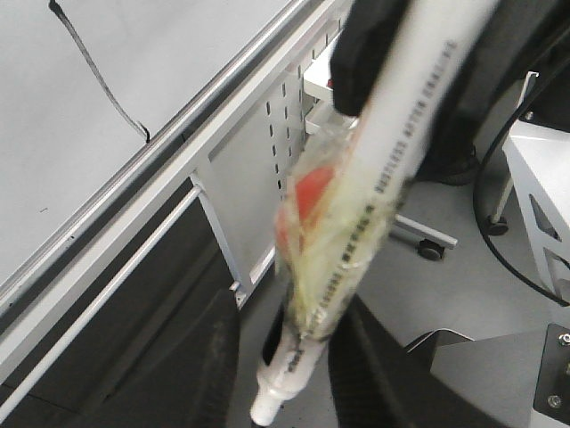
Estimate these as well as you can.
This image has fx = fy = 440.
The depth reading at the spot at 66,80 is 30.8 cm.
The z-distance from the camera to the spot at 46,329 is 37.9 cm.
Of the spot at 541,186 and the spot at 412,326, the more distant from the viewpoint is the spot at 412,326.
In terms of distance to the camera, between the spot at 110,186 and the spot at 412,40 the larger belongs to the spot at 110,186.
